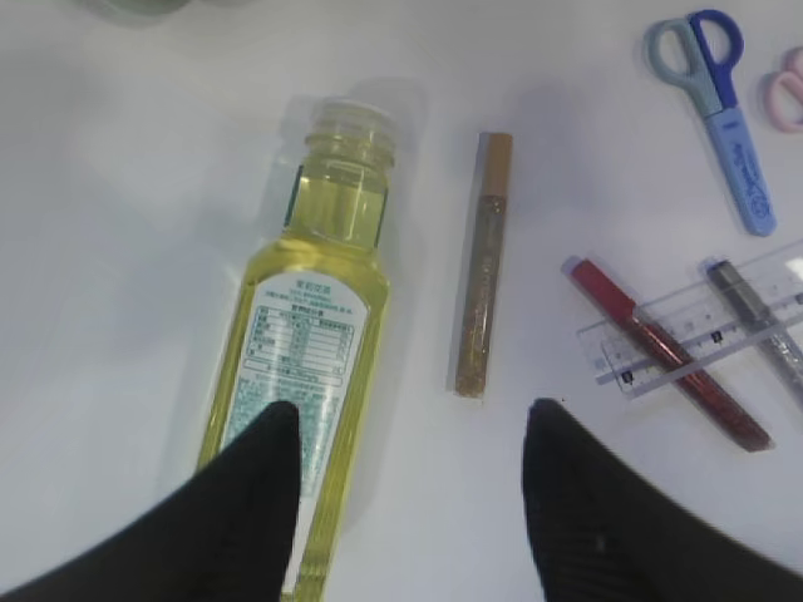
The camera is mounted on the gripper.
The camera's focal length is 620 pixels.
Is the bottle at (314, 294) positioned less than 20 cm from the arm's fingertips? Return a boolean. True
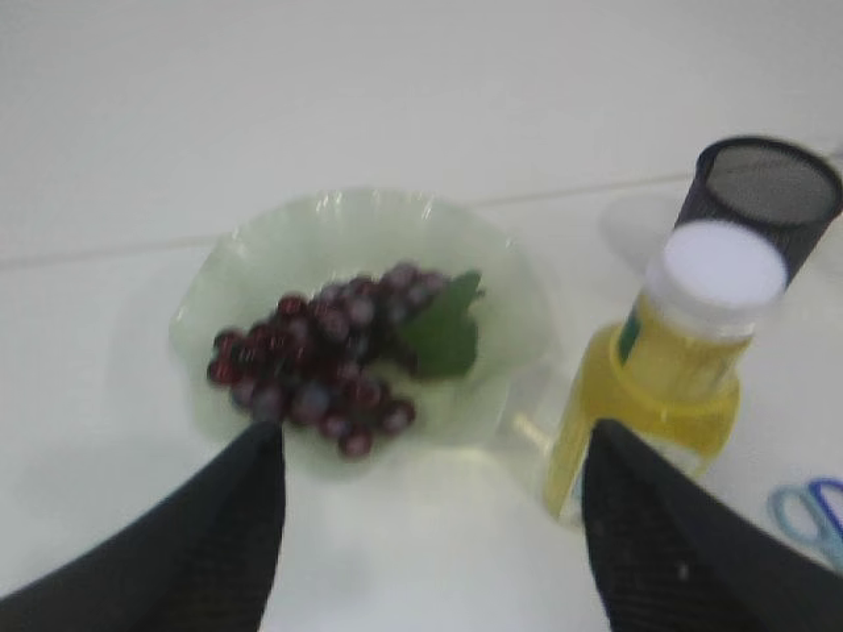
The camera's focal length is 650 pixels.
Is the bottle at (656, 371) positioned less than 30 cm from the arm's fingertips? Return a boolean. True
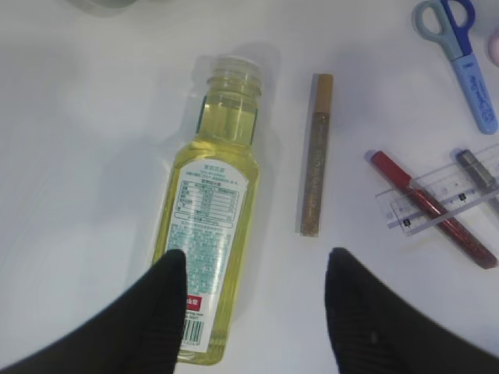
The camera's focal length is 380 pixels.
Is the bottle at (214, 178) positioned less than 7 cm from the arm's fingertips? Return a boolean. False
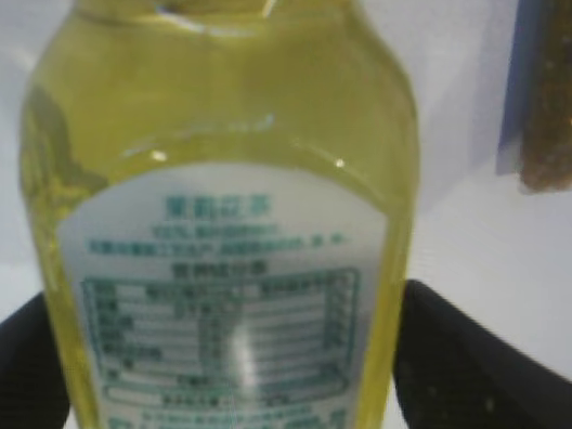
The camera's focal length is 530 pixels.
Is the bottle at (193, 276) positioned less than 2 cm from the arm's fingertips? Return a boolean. False
